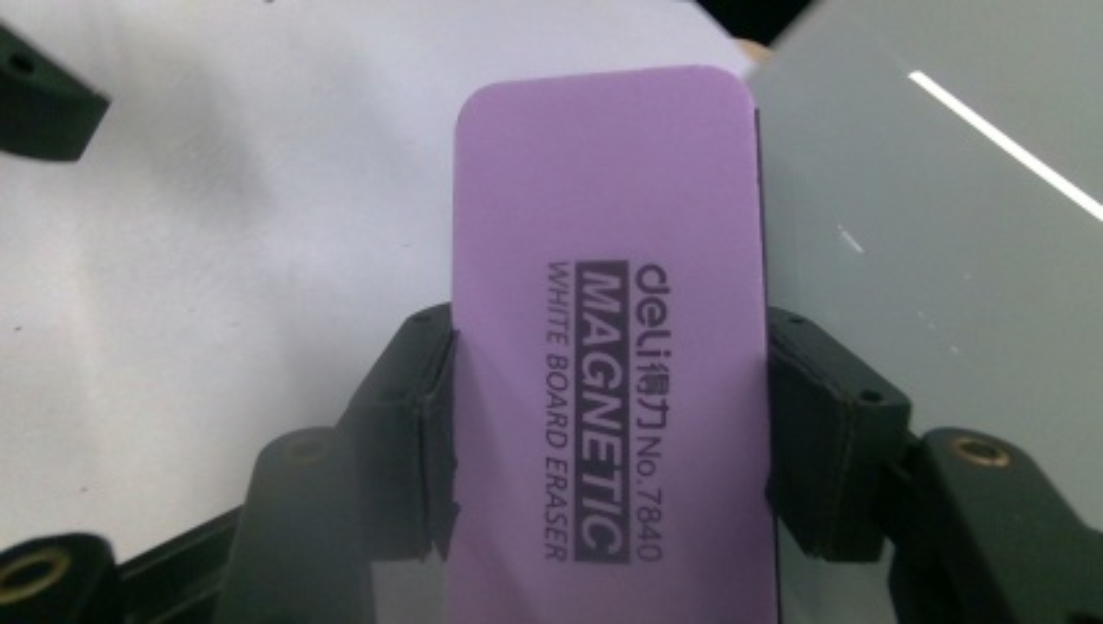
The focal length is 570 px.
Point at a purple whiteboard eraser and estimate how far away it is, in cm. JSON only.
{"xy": [615, 526], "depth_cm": 7.3}
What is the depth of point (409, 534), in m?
0.07
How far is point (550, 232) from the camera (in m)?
0.08
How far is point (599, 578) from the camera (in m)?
0.07
